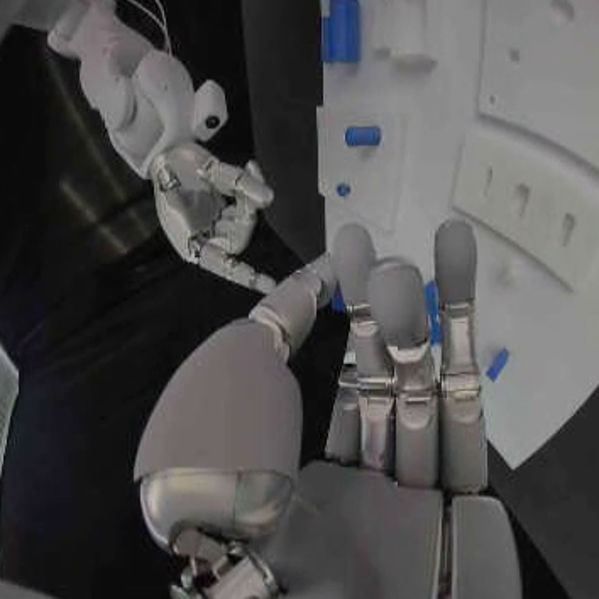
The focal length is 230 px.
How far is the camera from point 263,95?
0.45 m

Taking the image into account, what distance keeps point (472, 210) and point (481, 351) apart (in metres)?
0.11

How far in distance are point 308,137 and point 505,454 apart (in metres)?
0.45

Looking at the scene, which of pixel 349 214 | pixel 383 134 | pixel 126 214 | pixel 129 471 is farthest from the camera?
pixel 126 214

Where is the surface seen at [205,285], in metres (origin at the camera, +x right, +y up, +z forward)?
(-0.485, 0.066, 1.141)

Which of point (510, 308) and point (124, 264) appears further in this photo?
point (124, 264)

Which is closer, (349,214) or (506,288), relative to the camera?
(506,288)

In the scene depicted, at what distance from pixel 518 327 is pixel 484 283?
4.3 centimetres

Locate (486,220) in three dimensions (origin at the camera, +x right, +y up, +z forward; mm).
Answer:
(141, 53, 137)

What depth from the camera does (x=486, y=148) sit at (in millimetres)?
122

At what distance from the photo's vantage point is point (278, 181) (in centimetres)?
52.2

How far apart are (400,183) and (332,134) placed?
0.364 ft

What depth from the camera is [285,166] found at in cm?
46.4

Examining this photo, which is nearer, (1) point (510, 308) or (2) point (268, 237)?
(1) point (510, 308)

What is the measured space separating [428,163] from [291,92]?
288mm

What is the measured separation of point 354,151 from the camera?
243 millimetres

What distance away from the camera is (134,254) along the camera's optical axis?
1.15m

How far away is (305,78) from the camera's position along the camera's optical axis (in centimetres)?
30.3

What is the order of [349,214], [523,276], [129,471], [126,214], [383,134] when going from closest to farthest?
[523,276]
[383,134]
[349,214]
[129,471]
[126,214]

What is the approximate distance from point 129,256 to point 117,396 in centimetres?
70.1

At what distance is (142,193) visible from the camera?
3.313ft

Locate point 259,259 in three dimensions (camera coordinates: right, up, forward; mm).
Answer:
(-209, 169, 1199)

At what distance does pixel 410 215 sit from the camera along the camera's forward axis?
0.708 feet
